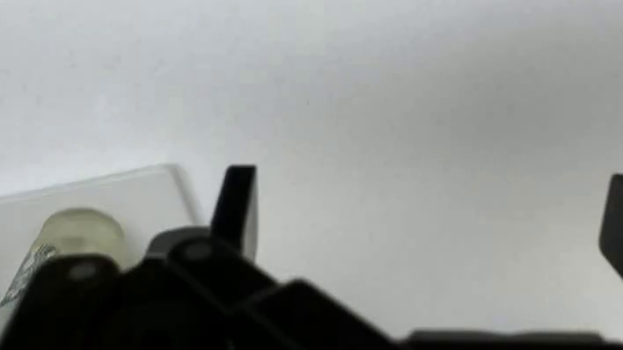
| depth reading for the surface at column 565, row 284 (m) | 0.615 |
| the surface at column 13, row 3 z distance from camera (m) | 0.417 |
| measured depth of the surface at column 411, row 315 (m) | 0.637 |
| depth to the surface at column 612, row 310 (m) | 0.643 |
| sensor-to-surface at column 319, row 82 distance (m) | 0.461 |
